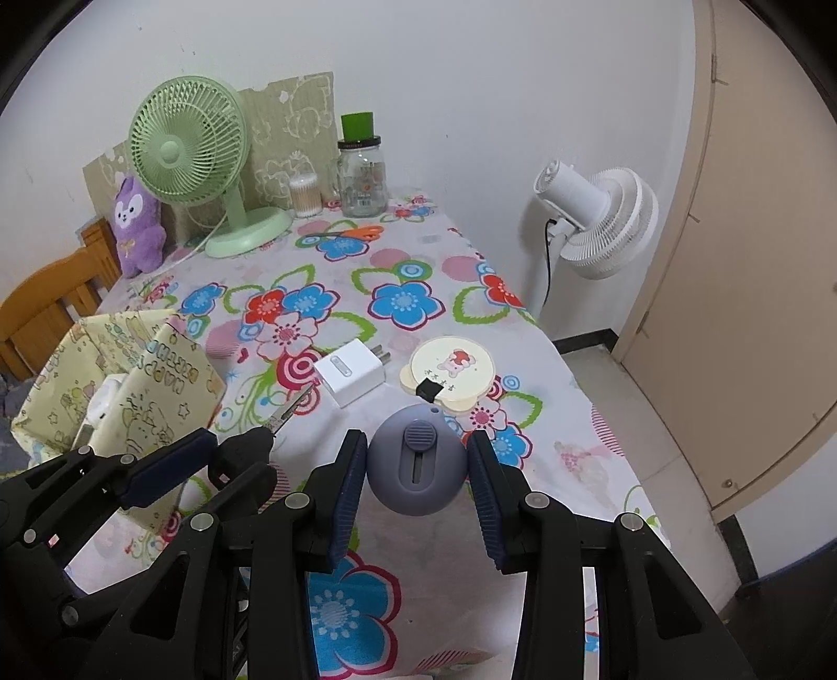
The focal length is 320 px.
Sweeping your gaze up the frame from its lower edge, which would you notice first, the green desk fan at [187, 135] or the white charger cube at [350, 371]? Answer: the white charger cube
A vertical partition drawn in the image halfway between the green desk fan at [187, 135] and the white charger cube at [350, 371] splits the picture in two. Which part holds the green desk fan at [187, 135]: right or left? Answer: left
Which side of the green desk fan at [187, 135] is the lilac round gadget at [417, 459] not on, right or left? Answer: left
If only the right half of the picture were kept, would the white floor fan at [608, 213] be cropped out? Answer: no
Were both items moved onto the same ray from the camera without changing their distances, which would be the occluder, the green desk fan at [187, 135] or the white floor fan at [608, 213]? Answer: the green desk fan
To check whether a tray fits between them, you run a ruler from the lilac round gadget at [417, 459] toward the white floor fan at [608, 213]. Which way in the picture does it point, left or right? Answer: right
